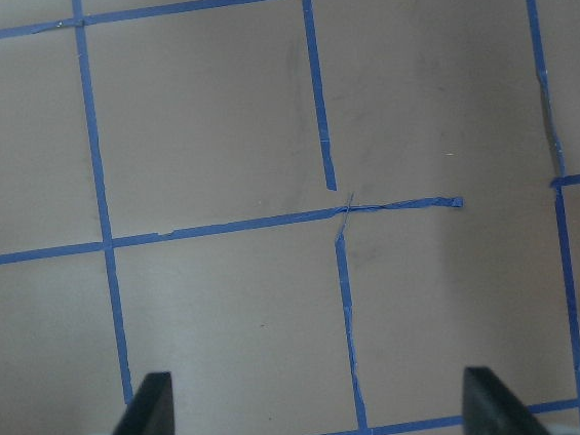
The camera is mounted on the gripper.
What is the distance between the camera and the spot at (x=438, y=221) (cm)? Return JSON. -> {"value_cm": 51.6}
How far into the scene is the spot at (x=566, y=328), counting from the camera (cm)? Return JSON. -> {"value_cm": 52.3}
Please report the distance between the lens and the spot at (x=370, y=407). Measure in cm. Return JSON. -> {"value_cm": 52.0}
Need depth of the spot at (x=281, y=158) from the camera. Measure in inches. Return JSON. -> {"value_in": 20.1}
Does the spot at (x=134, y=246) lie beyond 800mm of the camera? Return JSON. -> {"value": false}
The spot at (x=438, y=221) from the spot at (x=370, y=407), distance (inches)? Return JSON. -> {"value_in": 8.4}
